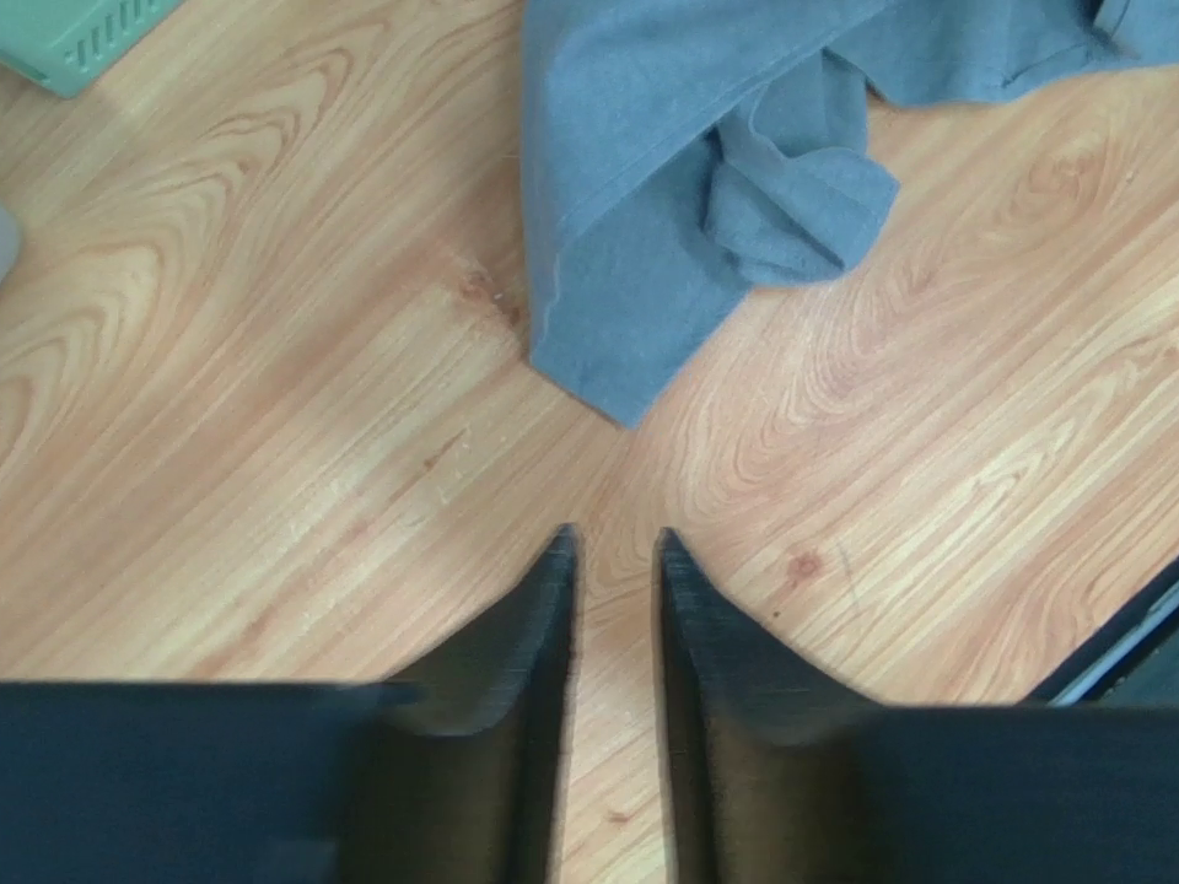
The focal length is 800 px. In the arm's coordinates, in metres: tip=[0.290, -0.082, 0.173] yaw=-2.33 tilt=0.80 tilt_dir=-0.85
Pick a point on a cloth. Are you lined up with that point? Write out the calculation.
Cloth: pixel (705, 188)
Where the gripper would land if lowered vertically: (579, 464)
Offset right in the picture ≈ 0.048 m
Offset up in the picture ≈ 0.108 m
Picture right, in the arm's axes = (cos(yaw), sin(yaw)) = (cos(-2.33), sin(-2.33)) = (-0.688, -0.725)
Picture up, in the arm's axes = (-sin(yaw), cos(yaw)) = (0.725, -0.688)
Move = offset right · picture right + offset up · picture up = 0.048 · (-0.688, -0.725) + 0.108 · (0.725, -0.688) = (0.045, -0.109) m
New position = tip + move = (0.290, -0.082) + (0.045, -0.109) = (0.335, -0.191) m
Length of the move = √(0.045² + (-0.109)²) = 0.118 m
Lined up (within 0.02 m)? 0.118 ≥ 0.02, so no
